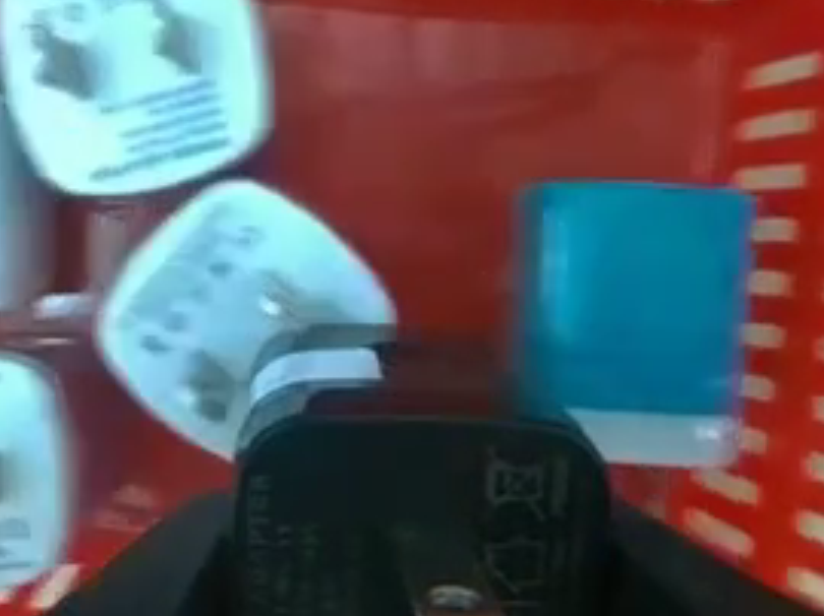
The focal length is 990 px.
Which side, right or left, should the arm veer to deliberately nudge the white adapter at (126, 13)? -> Left
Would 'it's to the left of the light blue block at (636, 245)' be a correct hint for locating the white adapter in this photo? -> Yes
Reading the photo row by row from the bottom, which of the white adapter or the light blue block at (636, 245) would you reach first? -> The light blue block
